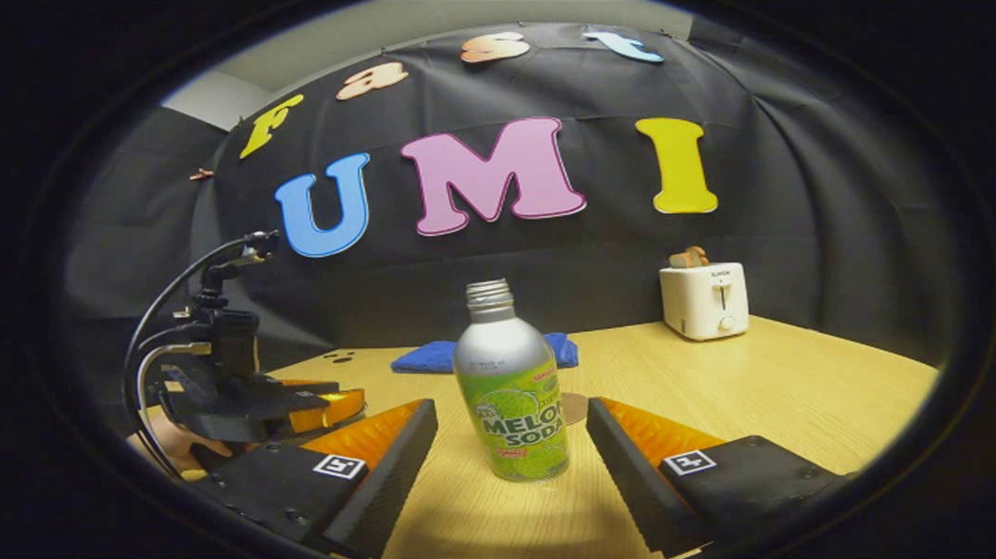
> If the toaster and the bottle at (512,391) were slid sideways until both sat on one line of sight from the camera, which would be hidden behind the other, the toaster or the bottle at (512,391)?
the toaster
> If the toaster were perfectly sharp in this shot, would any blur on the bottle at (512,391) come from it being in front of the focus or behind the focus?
in front of the focus
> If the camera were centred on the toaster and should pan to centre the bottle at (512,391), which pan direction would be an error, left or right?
right
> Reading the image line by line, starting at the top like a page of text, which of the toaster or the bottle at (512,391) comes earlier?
the toaster
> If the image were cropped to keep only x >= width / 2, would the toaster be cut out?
no
